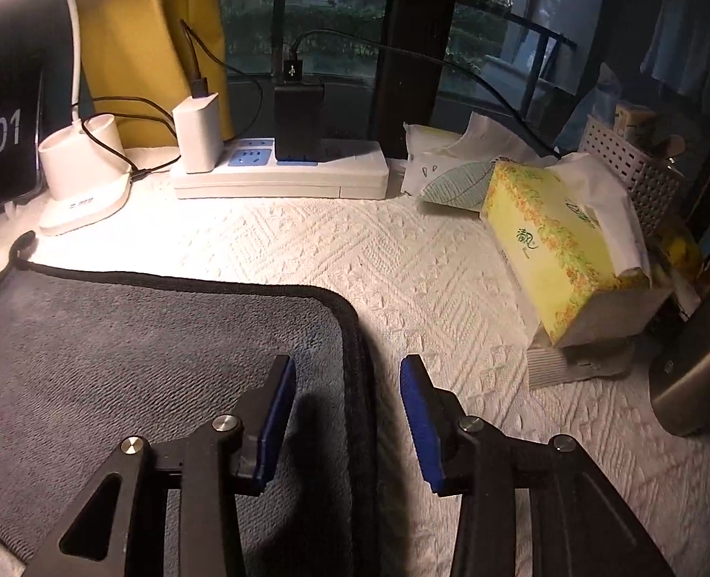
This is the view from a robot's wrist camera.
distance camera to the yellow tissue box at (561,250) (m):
0.135
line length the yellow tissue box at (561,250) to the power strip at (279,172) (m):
0.203
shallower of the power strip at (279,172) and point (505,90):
power strip at (279,172)
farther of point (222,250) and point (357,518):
point (222,250)
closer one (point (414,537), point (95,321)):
point (414,537)
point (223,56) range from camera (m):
0.233
